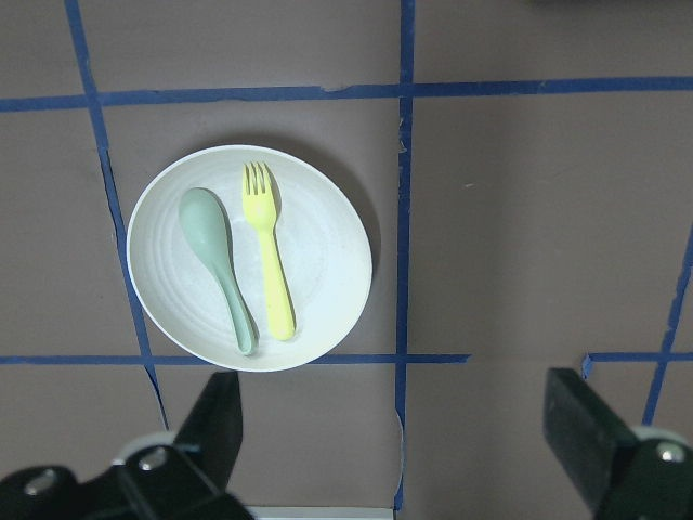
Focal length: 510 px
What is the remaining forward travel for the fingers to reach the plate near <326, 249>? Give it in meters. 0.268m
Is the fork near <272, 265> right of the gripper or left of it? left
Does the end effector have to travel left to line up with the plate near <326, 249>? yes
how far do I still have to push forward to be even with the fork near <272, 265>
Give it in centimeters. 26.2cm
